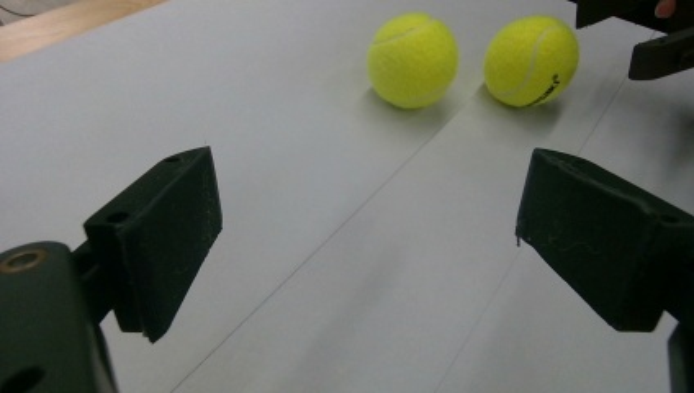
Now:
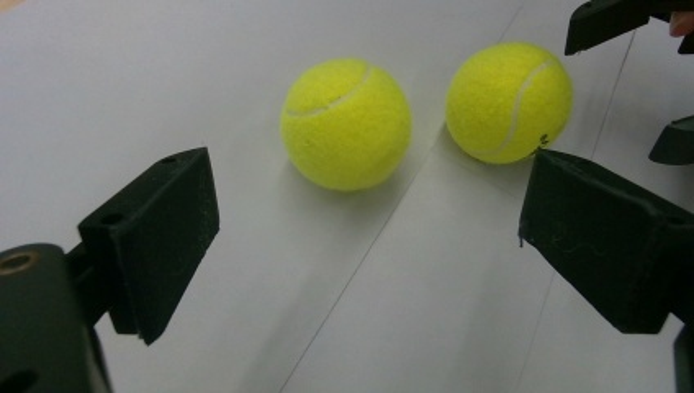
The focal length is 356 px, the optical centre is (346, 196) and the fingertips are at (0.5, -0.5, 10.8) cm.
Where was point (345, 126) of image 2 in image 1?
[414, 45]
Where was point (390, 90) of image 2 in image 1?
[445, 30]
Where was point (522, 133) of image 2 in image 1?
[539, 72]
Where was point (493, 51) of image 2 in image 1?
[521, 19]
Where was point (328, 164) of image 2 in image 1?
[400, 74]
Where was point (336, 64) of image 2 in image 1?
[412, 13]
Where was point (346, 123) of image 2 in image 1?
[415, 44]
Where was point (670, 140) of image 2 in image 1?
[643, 52]
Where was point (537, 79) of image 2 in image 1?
[550, 33]
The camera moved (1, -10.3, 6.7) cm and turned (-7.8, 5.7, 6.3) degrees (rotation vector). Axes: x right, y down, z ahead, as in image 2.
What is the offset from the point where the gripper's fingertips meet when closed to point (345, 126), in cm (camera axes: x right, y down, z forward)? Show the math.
In image 1: (414, 45)
Lens distortion: small
Without the rotation = (414, 45) rotated by (7.8, -5.7, -6.3) degrees = (361, -19)
Parallax in y = -19 − 126 = -145 px
Pixels from centre = -19 − 196 = -215 px
Depth = (focal length × move down − pixels from centre × move ahead) / parallax = (356 × (-10.3) − (-215) × 6.7) / (-145) = (-3666.8 − (-1440.5)) / (-145) = -2226.3 / (-145) = 15.4 cm
Right of the camera = (x − centre x) × depth / focal length = (345 − 346) × 15.4 / 356 = 0.0 cm
Down from the camera = (y − centre y) × depth / focal length = (126 − 196) × 15.4 / 356 = -3.0 cm
From the fingertips = (right, down, depth) − fingertips = (0.0, -3.0, 15.4) − (0.5, -0.5, 10.8) = (-0.5, -2.5, 4.6) cm
If I closed now, would that point be between the fingertips? no
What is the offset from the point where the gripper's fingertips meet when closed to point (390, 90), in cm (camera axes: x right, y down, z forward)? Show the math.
In image 1: (445, 30)
Lens distortion: small
Without the rotation = (445, 30) rotated by (7.8, -5.7, -6.3) degrees = (392, -38)
Parallax in y = -38 − 90 = -128 px
Pixels from centre = -38 − 196 = -234 px
Depth = (focal length × move down − pixels from centre × move ahead) / parallax = (356 × (-10.3) − (-234) × 6.7) / (-128) = (-3666.8 − (-1567.8)) / (-128) = -2099 / (-128) = 16.4 cm
Right of the camera = (x − centre x) × depth / focal length = (390 − 346) × 16.4 / 356 = 2.0 cm
Down from the camera = (y − centre y) × depth / focal length = (90 − 196) × 16.4 / 356 = -4.9 cm
From the fingertips = (right, down, depth) − fingertips = (2.0, -4.9, 16.4) − (0.5, -0.5, 10.8) = (1.5, -4.4, 5.6) cm
If I closed now, would that point be between the fingertips? no
